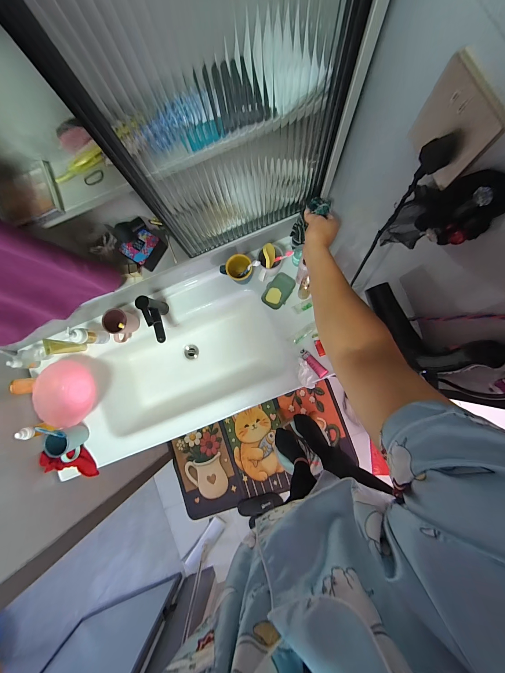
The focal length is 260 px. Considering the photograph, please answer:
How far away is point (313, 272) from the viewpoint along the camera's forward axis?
0.478 m

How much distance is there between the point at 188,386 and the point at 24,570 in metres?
0.668

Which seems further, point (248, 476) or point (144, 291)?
point (248, 476)

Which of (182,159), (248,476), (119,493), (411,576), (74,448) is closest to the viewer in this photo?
(411,576)

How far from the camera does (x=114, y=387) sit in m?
0.996

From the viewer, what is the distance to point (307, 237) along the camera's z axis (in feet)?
1.703

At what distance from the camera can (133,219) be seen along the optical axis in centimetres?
53.0

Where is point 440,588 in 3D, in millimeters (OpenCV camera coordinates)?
(103, 137, 143)

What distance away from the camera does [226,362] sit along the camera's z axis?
111.2cm

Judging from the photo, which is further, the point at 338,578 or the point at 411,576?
the point at 338,578

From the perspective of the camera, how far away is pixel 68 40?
256mm

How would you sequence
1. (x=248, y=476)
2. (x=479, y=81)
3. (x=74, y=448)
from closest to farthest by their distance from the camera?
(x=479, y=81)
(x=74, y=448)
(x=248, y=476)

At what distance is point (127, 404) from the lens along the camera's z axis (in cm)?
100.1

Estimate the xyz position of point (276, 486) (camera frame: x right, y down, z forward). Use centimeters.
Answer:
(15.9, 99.4, 173.1)

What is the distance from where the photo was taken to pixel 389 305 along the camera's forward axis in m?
0.489

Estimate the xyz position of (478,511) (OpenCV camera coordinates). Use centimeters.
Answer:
(13.7, 10.6, 15.9)

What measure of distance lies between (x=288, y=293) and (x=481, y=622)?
2.760ft

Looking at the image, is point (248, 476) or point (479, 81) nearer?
point (479, 81)

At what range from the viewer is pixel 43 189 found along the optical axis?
1.149 feet

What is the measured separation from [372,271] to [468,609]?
1.968 ft

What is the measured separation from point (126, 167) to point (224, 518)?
6.646 feet

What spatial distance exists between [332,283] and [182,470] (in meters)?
1.794

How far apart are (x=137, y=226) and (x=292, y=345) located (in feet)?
1.892
